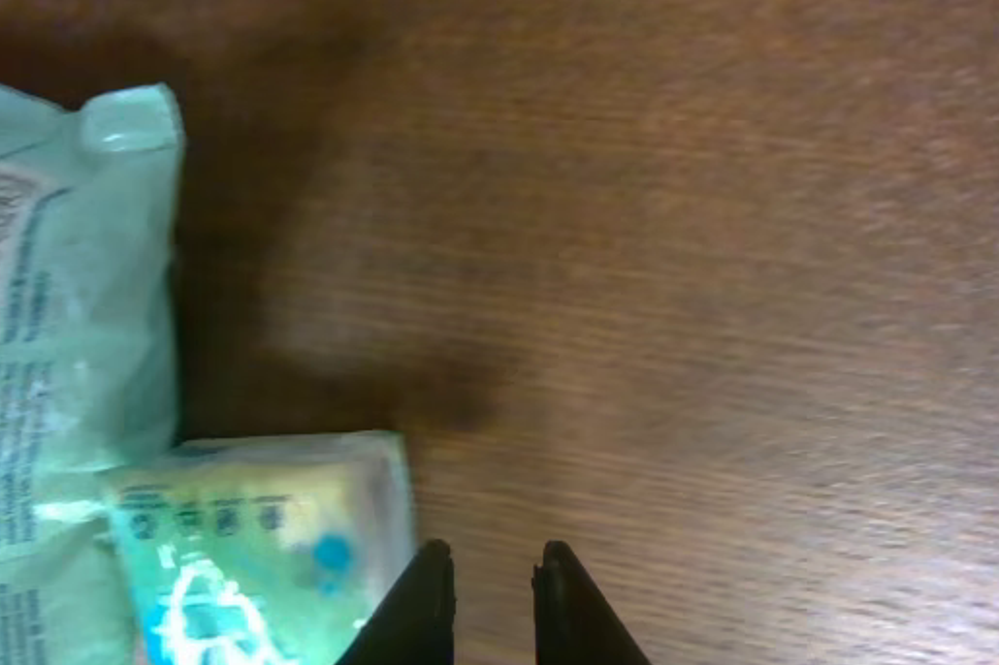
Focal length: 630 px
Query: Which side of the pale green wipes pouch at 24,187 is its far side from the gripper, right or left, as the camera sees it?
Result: left
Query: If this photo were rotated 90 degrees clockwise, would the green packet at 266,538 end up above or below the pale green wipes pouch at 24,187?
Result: below
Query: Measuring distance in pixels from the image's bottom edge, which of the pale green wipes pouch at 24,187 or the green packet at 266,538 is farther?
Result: the pale green wipes pouch
